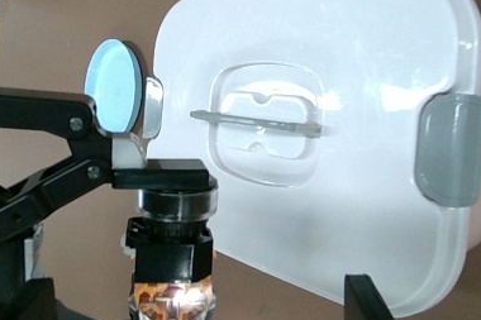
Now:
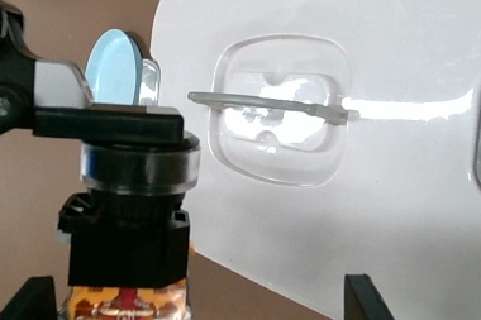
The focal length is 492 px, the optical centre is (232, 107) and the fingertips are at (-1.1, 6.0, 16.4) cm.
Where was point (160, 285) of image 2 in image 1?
[194, 280]
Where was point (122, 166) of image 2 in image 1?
[167, 203]
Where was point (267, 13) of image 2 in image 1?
[254, 43]
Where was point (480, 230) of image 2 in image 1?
[419, 220]
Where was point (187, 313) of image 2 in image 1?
[213, 298]
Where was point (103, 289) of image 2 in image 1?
[157, 284]
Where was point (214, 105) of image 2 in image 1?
[212, 120]
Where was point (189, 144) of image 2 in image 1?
[211, 186]
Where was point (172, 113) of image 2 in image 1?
[201, 168]
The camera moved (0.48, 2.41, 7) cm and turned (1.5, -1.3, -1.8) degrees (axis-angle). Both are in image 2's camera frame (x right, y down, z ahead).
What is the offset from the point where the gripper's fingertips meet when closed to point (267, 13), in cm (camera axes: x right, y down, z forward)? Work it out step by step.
Match in image 1: (254, 43)
Lens distortion: small
Corrected for the turn = (254, 43) rotated by (-1.5, 1.3, 1.8) degrees = (267, 57)
Disparity in y = 57 − 13 = 44 px
Pixels from centre = 57 − 107 = -50 px
Depth = (focal length × move down − pixels from centre × move ahead) / disparity = (492 × 2.41 − (-50) × 7) / 44 = (1185.72 − (-350)) / 44 = 1535.72 / 44 = 34.9 cm
Right of the camera = (x − centre x) × depth / focal length = (267 − 232) × 34.9 / 492 = 2.5 cm
Down from the camera = (y − centre y) × depth / focal length = (13 − 107) × 34.9 / 492 = -6.7 cm
Offset = (right, down, depth) − fingertips = (2.5, -6.7, 34.9) − (-1.1, 6.0, 16.4) = (3.6, -12.7, 18.5) cm
Between the fingers? no
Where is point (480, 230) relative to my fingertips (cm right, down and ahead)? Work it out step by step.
Match in image 1: (419, 220)
Lens distortion: small
Corrected for the turn = (419, 220) rotated by (-1.5, 1.3, 1.8) degrees = (429, 241)
Disparity in x = 429 − 480 = -51 px
Pixels from centre = 429 − 232 = 197 px
Depth = (focal length × move right − pixels from centre × move ahead) / disparity = (492 × 0.48 − 197 × 7) / (-51) = (236.16 − 1379) / (-51) = -1142.84 / (-51) = 22.4 cm
Right of the camera = (x − centre x) × depth / focal length = (480 − 232) × 22.4 / 492 = 11.3 cm
Down from the camera = (y − centre y) × depth / focal length = (230 − 107) × 22.4 / 492 = 5.6 cm
Offset = (right, down, depth) − fingertips = (11.3, 5.6, 22.4) − (-1.1, 6.0, 16.4) = (12.4, -0.4, 6.0) cm
Between the fingers? no
